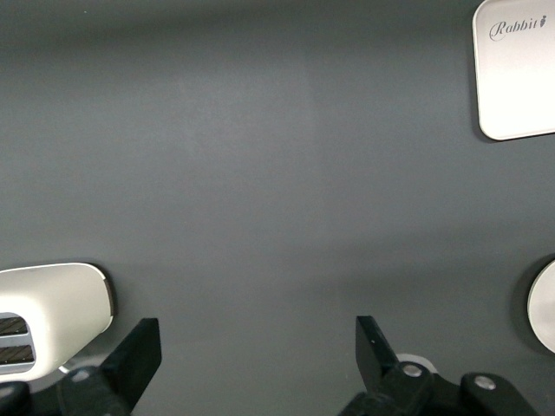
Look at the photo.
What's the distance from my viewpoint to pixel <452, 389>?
Maybe 10 cm.
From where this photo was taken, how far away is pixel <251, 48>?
55 cm from the camera.
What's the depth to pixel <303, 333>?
I'd estimate 61 cm.
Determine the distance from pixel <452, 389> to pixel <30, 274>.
~65 cm
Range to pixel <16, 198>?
Roughly 59 cm.
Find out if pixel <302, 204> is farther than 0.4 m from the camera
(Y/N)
Y
